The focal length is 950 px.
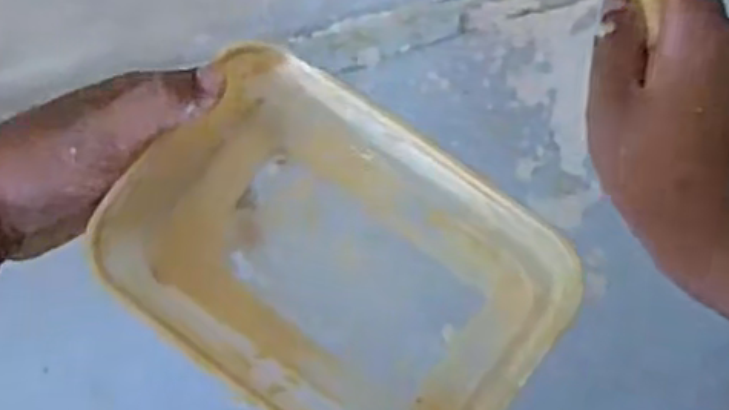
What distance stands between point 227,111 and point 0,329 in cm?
33.8

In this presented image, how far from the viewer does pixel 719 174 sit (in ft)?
1.236

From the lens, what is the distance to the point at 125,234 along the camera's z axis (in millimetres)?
392

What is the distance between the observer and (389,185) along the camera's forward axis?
41.3 cm

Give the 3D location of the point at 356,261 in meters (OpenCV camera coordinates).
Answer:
(-0.003, 0.025, 0.413)

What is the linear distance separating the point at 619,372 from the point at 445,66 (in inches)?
9.99

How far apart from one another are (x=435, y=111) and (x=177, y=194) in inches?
13.24

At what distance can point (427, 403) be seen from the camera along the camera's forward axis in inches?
15.10

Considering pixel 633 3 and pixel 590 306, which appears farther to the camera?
pixel 590 306

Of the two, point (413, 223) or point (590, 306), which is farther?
point (590, 306)

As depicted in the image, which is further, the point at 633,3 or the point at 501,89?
the point at 501,89

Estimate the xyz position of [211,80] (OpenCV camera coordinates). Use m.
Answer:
(-0.058, -0.047, 0.361)

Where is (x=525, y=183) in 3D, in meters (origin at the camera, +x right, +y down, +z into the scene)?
(0.116, -0.015, 0.691)

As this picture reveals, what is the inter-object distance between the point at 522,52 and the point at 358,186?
33.1cm

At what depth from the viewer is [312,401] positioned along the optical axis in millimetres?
377

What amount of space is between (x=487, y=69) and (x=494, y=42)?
0.072 ft

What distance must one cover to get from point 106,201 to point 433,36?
393 millimetres

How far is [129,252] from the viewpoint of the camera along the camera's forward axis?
1.283 feet

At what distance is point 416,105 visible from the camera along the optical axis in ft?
2.314

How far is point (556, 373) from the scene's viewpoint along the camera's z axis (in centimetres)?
66.7

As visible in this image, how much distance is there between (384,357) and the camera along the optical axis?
40.8 cm
